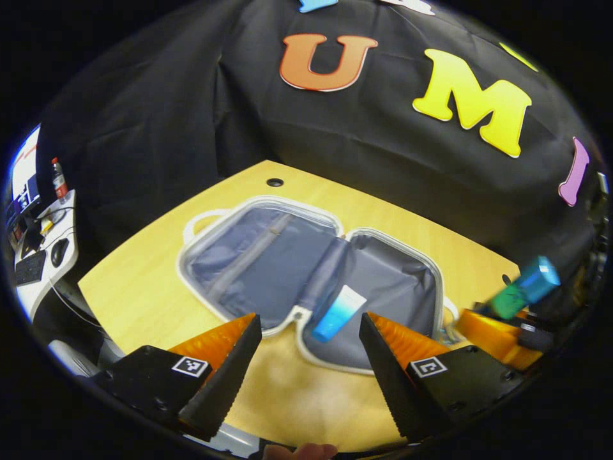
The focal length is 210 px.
Prompt: In this picture, how far from the camera is the blue-and-white tube located at (339, 313)? Use mm. Digits only.
Response: 282

Prompt: I'm wondering how far the blue-and-white tube located at (339, 313) is from the pale wooden bench located at (151, 300). Use mm. Digits only.
Response: 319

Prompt: Length of the straight line joining point (310, 216) and the suitcase located at (266, 262)? Use mm. Digits only.
Response: 145

Prompt: Ranking point (165, 159) and the pale wooden bench located at (151, 300) by distance from the camera, which comes out farther?
Response: point (165, 159)

